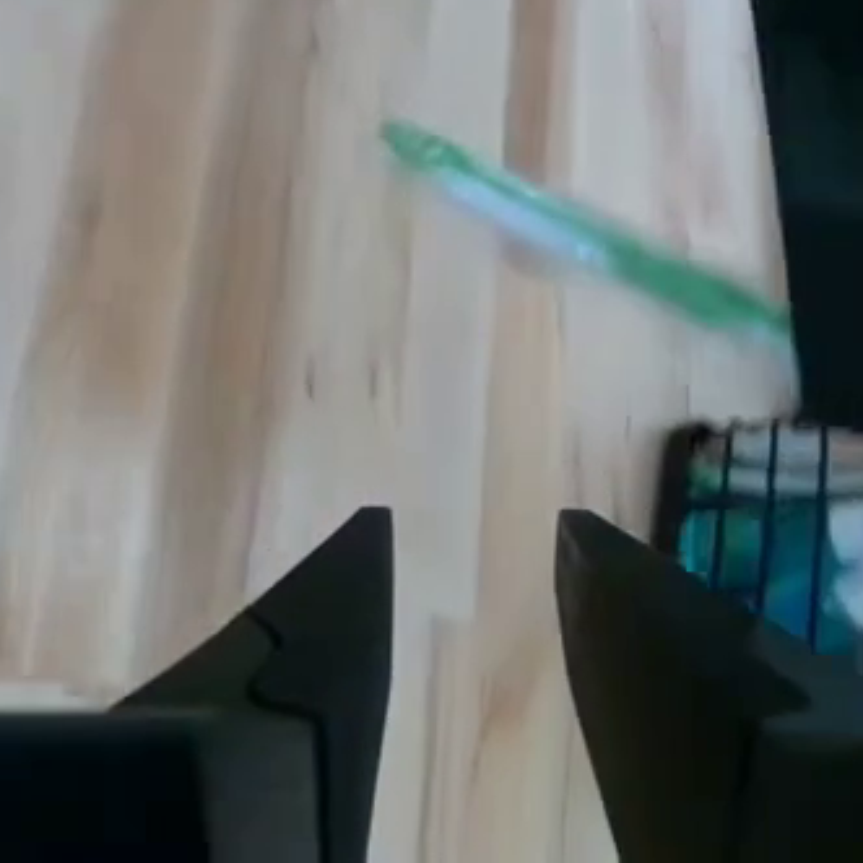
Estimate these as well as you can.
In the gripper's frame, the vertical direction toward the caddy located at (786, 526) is down.
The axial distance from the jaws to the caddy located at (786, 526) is 0.21 m.
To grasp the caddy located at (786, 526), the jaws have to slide right.
